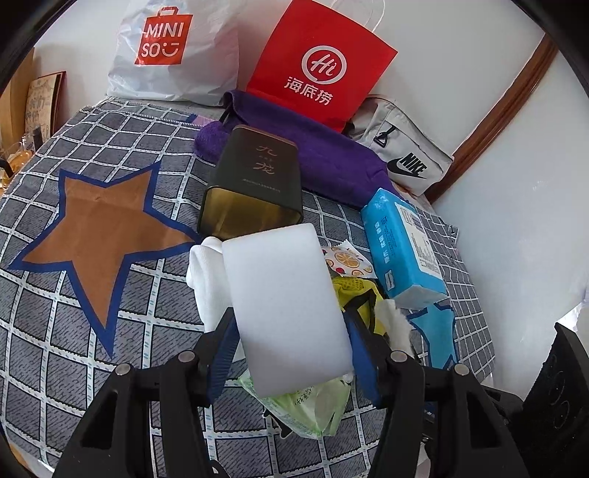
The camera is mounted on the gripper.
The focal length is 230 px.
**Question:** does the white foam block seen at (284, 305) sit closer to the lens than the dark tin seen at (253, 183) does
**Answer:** yes

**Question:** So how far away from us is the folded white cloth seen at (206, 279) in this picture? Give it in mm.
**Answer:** around 119 mm

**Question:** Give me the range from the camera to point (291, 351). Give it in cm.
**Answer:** around 9.7 cm

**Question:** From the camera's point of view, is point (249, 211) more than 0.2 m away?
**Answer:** no

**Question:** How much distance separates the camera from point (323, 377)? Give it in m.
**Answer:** around 0.097 m

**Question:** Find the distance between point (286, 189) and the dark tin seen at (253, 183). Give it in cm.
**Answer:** around 2.8 cm

